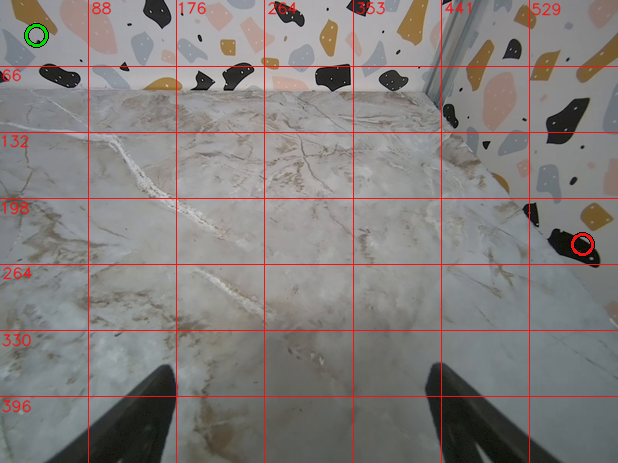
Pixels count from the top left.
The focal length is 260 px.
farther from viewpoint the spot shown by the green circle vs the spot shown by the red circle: the spot shown by the green circle
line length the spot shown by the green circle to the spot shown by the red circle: 67.2 cm
